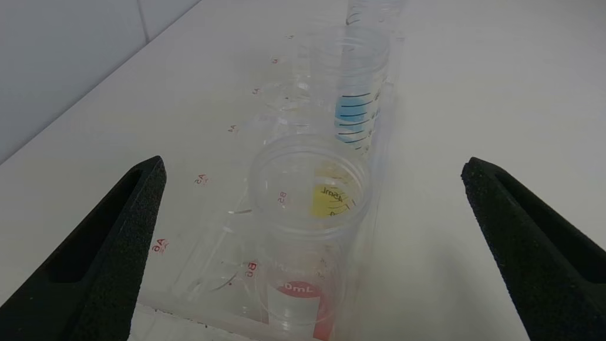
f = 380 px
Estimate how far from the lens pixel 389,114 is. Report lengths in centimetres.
That's 33.7 cm.

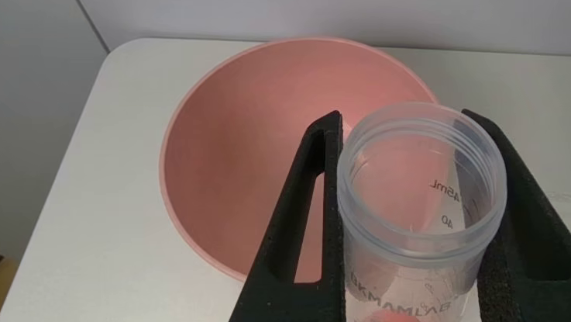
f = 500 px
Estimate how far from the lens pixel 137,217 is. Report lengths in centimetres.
That's 34.4 cm.

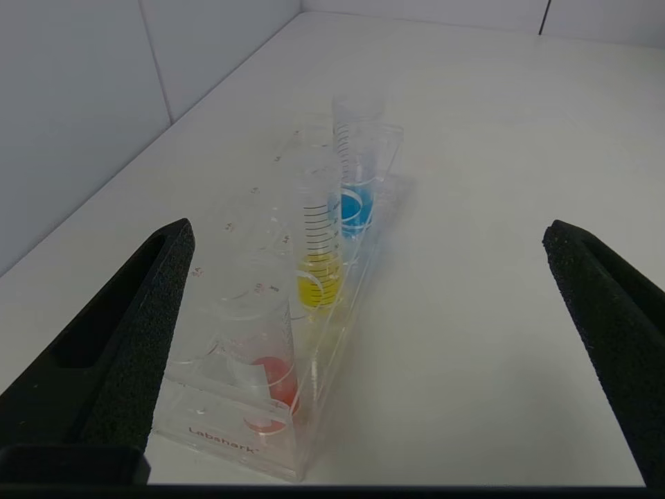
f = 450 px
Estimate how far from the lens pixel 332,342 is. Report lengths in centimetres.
That's 29.2 cm.

